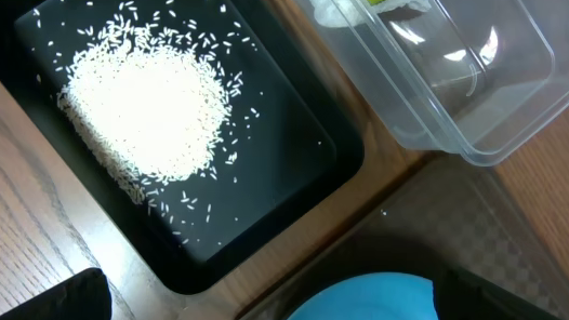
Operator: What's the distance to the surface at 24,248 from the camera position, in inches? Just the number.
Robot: 10.7
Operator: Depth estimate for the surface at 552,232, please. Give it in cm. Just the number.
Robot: 35.3
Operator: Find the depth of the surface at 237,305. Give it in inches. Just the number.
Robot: 11.9
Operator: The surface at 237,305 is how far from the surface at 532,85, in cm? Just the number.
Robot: 30.2
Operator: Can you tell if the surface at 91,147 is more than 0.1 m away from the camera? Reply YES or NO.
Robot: YES
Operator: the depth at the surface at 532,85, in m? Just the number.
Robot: 0.285
